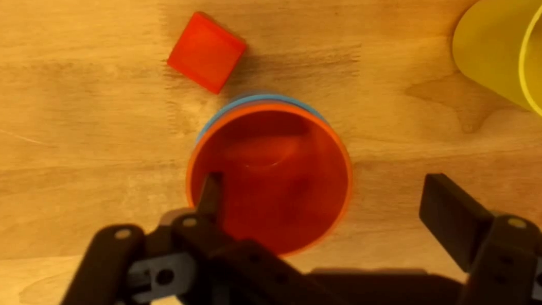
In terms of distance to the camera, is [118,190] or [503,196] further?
[503,196]

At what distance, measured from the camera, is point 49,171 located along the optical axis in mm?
275

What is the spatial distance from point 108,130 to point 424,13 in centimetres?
23.4

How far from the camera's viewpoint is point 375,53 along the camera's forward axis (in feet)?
0.863

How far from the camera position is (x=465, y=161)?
0.297 meters

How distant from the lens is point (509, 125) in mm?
289

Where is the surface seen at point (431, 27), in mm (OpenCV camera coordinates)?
(108, -85, 260)

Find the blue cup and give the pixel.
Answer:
[265,97]

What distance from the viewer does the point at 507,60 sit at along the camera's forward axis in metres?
0.195

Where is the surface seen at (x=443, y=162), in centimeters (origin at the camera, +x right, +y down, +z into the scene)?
(13.1, 0.7, 29.6)

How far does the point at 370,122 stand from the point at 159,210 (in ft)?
0.570

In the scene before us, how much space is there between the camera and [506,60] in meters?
0.196

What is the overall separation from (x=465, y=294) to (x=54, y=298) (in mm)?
335

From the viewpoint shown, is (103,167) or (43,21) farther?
(103,167)

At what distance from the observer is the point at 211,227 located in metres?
0.113

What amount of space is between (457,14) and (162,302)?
0.315 meters

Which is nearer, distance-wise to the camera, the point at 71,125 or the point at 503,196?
the point at 71,125

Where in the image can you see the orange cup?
(281,181)

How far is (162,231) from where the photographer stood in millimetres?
117
